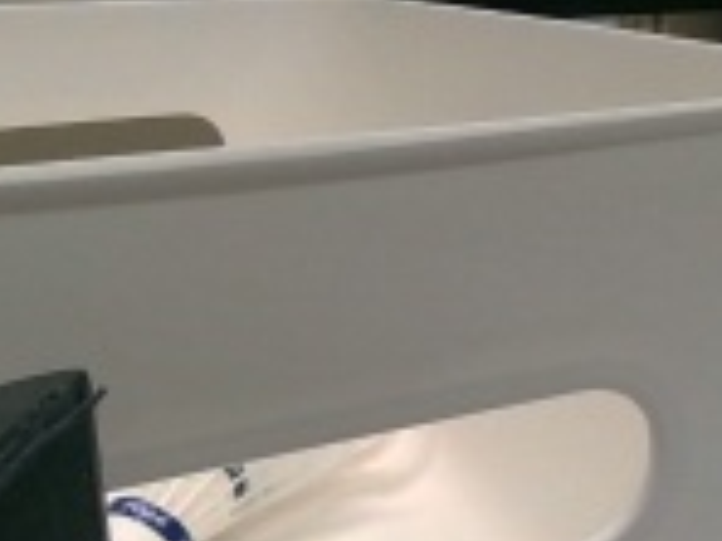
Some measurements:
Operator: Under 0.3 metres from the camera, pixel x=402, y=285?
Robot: yes
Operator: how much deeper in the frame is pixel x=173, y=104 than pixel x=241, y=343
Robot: 0.240 metres
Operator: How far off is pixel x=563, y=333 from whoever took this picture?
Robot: 0.138 metres
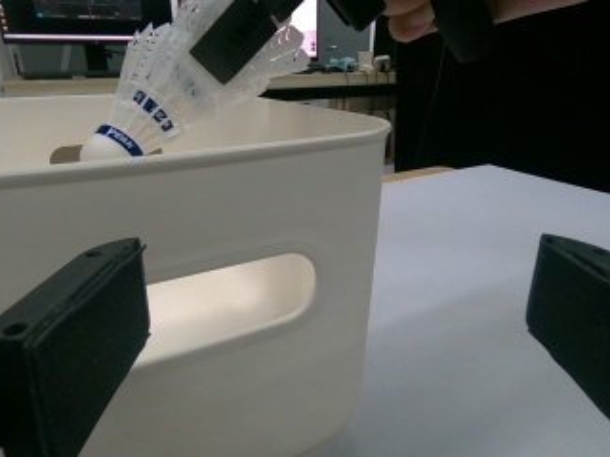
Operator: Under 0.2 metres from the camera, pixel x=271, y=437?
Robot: yes
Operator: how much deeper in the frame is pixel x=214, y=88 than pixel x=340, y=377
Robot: 0.029 metres
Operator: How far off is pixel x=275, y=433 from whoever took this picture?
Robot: 0.169 metres
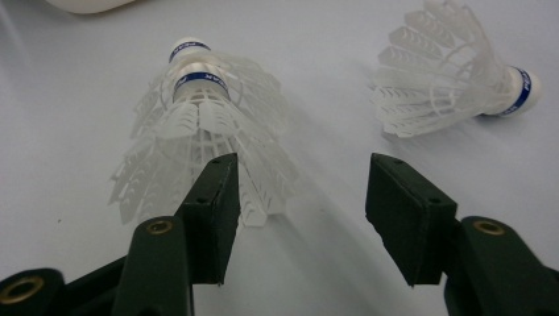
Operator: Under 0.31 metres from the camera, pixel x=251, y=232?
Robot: yes
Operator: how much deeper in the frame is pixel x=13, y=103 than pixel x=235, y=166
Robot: 0.063 metres
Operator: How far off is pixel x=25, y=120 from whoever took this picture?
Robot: 0.152 metres
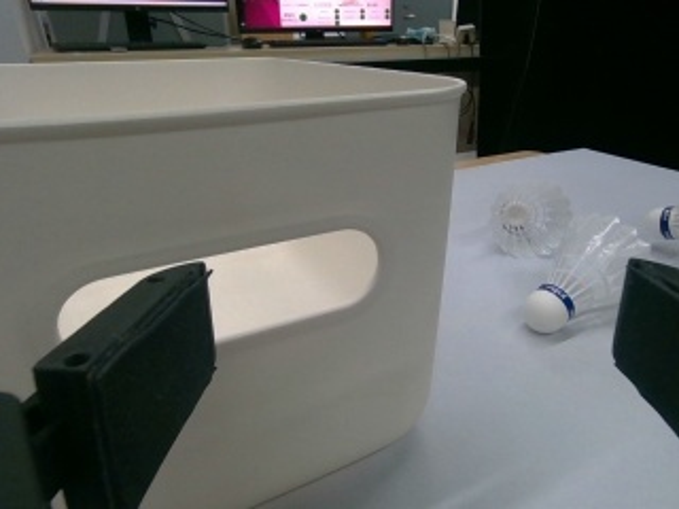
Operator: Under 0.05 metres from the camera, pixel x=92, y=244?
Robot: no
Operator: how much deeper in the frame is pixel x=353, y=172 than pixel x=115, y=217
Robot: 0.023 metres
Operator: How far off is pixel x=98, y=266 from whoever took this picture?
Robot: 0.111 metres
